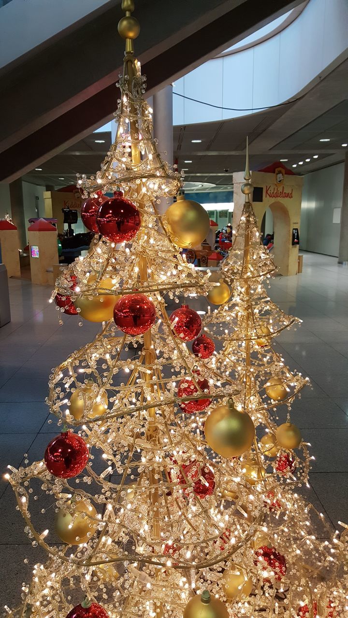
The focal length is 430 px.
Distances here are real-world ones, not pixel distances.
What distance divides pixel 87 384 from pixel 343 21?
7.03 m

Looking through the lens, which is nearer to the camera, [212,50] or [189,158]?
[212,50]

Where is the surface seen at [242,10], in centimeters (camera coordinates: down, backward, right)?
(-313, -448, 72)

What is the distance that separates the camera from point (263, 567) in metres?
1.91

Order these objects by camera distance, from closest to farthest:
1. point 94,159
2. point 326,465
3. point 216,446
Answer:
point 216,446
point 326,465
point 94,159

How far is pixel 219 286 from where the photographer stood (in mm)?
1967

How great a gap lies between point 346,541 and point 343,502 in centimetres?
80

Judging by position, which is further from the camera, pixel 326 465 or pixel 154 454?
pixel 326 465

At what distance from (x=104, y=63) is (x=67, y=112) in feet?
5.45

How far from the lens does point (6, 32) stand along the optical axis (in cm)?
373

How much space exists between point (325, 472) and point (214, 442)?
2.17m

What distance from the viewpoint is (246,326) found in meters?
2.15

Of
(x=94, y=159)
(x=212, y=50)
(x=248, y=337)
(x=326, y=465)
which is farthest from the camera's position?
(x=94, y=159)

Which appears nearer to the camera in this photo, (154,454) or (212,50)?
(154,454)

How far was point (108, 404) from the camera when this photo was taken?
423cm

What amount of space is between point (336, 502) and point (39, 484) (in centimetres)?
200

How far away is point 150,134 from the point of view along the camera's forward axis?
1451mm

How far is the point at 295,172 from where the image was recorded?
2297 centimetres

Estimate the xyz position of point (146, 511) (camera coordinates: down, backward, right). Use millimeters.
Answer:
(757, -1598, -102)

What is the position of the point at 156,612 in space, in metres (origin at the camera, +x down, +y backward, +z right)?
(1.18, -1.67, -0.07)

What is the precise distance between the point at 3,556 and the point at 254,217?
2.28 metres

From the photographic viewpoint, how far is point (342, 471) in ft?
10.1

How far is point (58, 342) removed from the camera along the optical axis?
621cm
